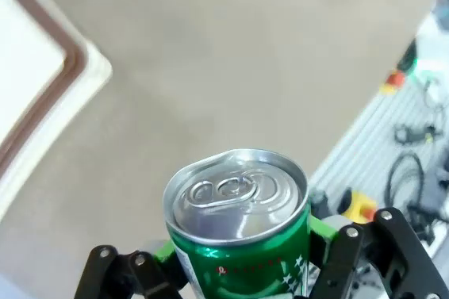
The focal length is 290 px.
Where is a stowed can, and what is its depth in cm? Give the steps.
Position in the image: (236, 205)
Edge pixels: (169, 231), (307, 221)
Size in pixels = √((307 - 169)² + (231 - 221)²) = 138 px
Real size ≈ 5.2 cm
Distance = focal length · real size / size in pixels = 290 · 5.2 / 138 = 10.9 cm
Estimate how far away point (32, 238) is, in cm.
33.1
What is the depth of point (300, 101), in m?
0.441
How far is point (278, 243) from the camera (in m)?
0.095
